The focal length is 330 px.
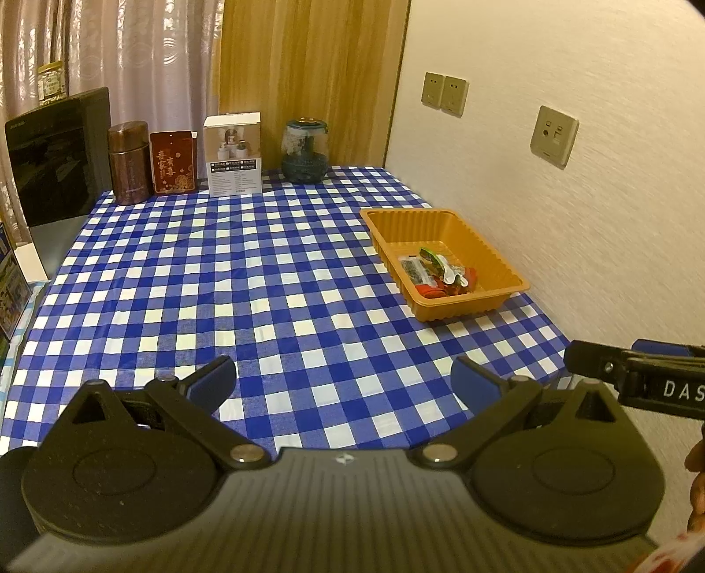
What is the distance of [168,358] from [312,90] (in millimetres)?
750

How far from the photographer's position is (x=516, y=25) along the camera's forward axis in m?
0.422

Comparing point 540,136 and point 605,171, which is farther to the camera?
point 540,136

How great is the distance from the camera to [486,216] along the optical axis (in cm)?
63.5

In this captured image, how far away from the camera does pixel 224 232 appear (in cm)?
62.4

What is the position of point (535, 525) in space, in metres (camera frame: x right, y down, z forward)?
(0.032, 0.040, 0.035)

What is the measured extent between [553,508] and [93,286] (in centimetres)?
61.7

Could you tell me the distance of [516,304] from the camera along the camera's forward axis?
0.524m

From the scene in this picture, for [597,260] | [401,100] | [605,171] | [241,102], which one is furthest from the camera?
[401,100]

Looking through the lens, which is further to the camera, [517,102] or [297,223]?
[297,223]

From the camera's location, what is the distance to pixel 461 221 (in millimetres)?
616

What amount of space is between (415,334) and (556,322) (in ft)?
0.913

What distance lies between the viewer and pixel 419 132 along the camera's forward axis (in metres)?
0.804

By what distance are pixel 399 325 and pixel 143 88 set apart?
5.405 feet

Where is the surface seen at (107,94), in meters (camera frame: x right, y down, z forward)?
(-0.821, -0.640, 0.793)

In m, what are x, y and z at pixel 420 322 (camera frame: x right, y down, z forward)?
(0.115, 0.065, 0.473)

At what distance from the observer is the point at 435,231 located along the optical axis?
658mm

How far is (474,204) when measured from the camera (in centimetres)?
66.1

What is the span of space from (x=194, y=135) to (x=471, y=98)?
0.648m

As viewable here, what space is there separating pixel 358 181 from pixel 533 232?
505mm

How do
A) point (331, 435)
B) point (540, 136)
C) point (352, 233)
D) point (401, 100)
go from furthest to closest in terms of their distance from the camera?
point (401, 100)
point (352, 233)
point (540, 136)
point (331, 435)

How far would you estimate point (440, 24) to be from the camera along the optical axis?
2.019 ft

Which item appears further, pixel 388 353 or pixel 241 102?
pixel 241 102
